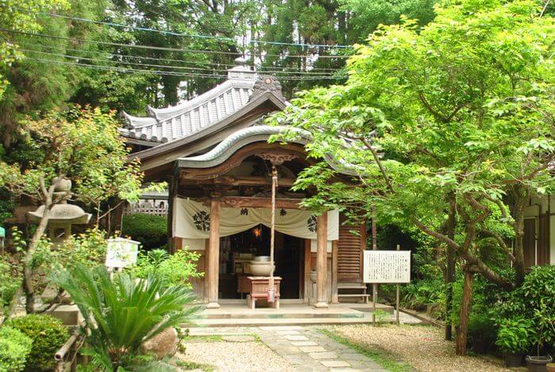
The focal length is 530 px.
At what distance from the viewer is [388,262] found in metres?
12.4

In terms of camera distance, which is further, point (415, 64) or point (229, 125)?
point (229, 125)

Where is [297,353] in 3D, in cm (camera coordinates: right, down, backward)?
(35, 289, -910)

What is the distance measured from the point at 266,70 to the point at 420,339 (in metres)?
17.5

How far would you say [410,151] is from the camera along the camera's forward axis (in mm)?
9344

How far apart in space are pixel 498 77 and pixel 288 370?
5.34 metres

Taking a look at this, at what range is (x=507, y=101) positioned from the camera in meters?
7.73

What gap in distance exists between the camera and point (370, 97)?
304 inches

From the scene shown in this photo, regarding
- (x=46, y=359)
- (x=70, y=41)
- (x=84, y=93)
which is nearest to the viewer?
(x=46, y=359)

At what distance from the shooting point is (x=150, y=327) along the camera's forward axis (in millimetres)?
6688

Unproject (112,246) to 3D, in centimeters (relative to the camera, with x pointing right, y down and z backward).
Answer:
(-235, 86, -750)

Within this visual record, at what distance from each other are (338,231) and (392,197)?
6096 mm

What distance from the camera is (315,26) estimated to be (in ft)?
74.3

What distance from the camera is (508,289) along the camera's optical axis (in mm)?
9016

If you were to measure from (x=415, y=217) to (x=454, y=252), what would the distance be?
8.75 ft

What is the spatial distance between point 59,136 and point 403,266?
815 centimetres

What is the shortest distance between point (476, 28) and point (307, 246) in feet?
28.6

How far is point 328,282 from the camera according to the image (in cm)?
1456

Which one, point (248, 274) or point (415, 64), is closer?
point (415, 64)

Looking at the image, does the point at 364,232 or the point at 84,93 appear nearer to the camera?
the point at 364,232

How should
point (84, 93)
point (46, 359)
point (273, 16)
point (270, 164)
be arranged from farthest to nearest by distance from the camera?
1. point (273, 16)
2. point (84, 93)
3. point (270, 164)
4. point (46, 359)

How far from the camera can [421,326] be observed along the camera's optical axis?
40.3 feet

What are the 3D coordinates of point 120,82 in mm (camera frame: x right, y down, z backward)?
(-5679, -3767, -19141)
